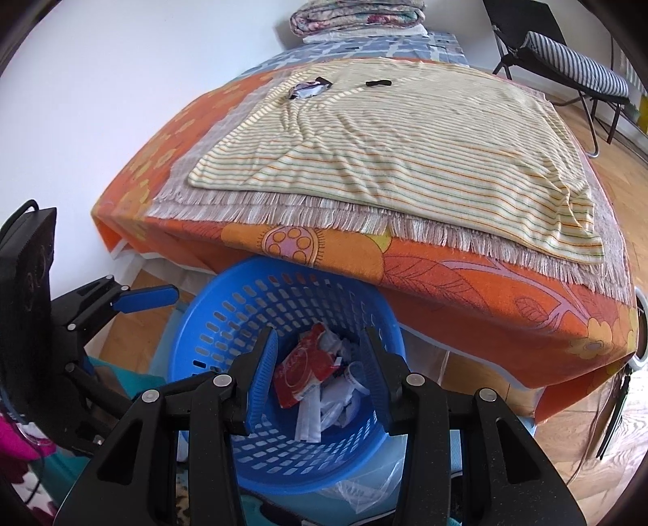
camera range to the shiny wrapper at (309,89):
34.1 centimetres
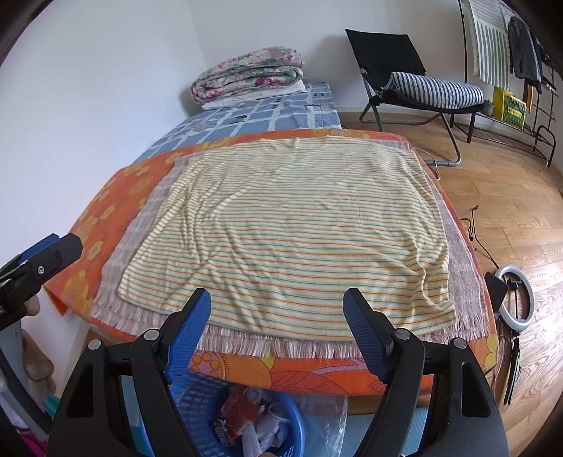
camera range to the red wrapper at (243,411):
32.1 centimetres
